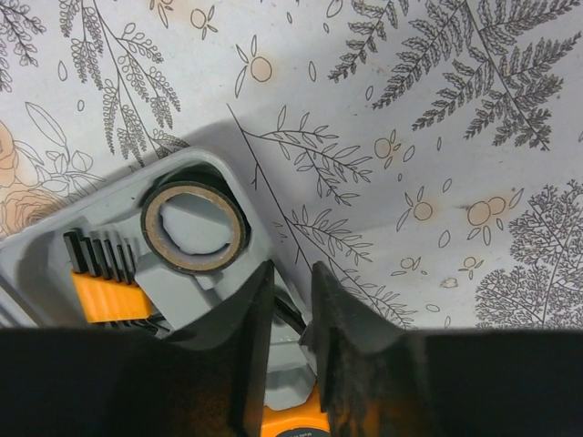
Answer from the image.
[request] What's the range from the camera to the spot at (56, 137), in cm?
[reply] It's roughly 14.7 centimeters from the lens.
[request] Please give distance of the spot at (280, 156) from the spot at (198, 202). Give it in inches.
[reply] That's roughly 1.5 inches.
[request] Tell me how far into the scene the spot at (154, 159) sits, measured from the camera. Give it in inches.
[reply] 5.9 inches.
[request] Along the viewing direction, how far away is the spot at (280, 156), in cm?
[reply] Somewhere near 14.6 centimeters.
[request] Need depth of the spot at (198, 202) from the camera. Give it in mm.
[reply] It's about 143 millimeters away.
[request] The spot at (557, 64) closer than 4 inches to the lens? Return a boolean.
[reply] False
